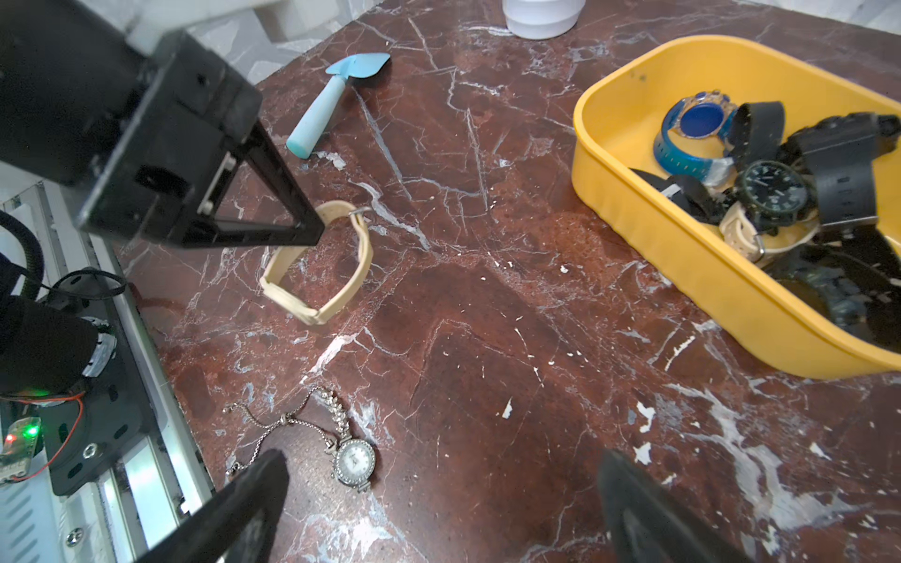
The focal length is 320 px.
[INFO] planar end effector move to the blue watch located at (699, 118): Right by 8.8 inches, up by 3.3 inches.
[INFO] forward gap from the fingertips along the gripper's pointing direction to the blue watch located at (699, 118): 9.6 inches.
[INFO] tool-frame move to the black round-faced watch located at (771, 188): Right by 8.8 inches, up by 1.8 inches, forward by 6.2 inches.
